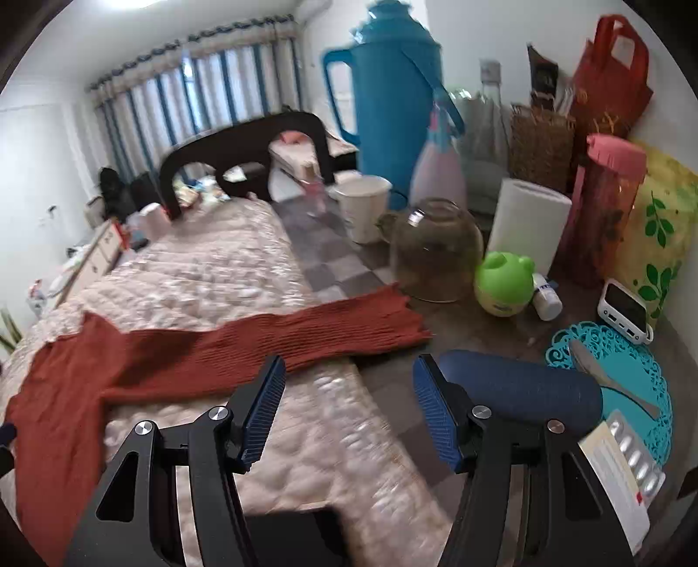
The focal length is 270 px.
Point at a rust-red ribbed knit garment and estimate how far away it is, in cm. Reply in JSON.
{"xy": [187, 361], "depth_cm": 22.4}
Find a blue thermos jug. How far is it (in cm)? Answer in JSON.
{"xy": [405, 77], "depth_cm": 27.4}
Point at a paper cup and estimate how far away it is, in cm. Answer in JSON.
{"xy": [362, 196], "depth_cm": 30.4}
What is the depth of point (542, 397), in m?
0.14
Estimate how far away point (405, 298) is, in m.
0.26
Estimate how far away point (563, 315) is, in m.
0.22
